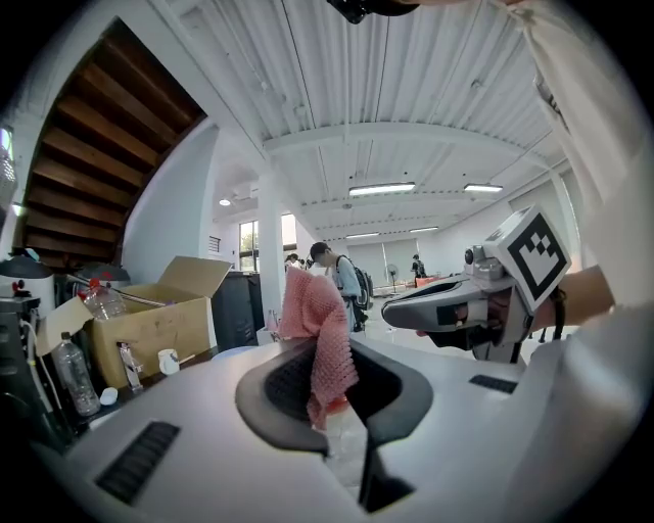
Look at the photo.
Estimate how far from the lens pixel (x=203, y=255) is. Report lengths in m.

It's roughly 0.929m from the lens.

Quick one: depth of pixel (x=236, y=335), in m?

Pixel (x=236, y=335) sits about 1.168m away.

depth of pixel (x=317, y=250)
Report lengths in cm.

Approximately 139.0cm.

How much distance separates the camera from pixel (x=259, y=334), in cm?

111.8cm.

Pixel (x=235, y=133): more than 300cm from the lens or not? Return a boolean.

false

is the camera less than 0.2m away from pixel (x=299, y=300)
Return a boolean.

true

